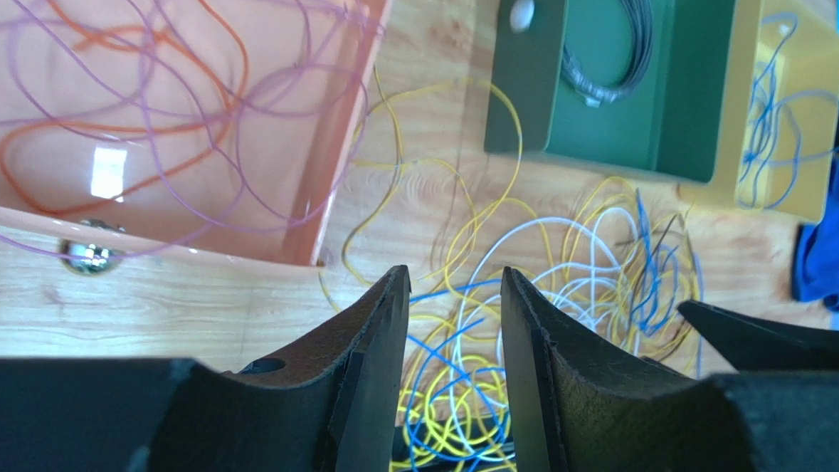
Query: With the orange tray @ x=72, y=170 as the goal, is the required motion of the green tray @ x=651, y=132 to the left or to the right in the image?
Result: Left.
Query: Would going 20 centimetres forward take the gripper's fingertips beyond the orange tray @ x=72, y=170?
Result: Yes.
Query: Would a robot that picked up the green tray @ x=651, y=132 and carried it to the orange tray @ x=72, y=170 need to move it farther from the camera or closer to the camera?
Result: Closer.
